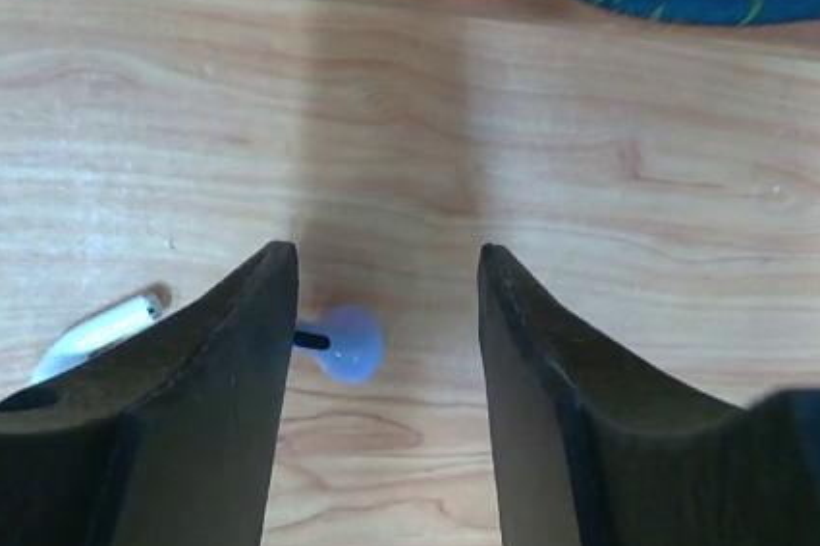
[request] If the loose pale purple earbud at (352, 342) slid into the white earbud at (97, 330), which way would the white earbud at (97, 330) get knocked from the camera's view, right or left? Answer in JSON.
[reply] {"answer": "left"}
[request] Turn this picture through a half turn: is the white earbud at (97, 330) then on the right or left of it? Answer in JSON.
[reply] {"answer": "right"}
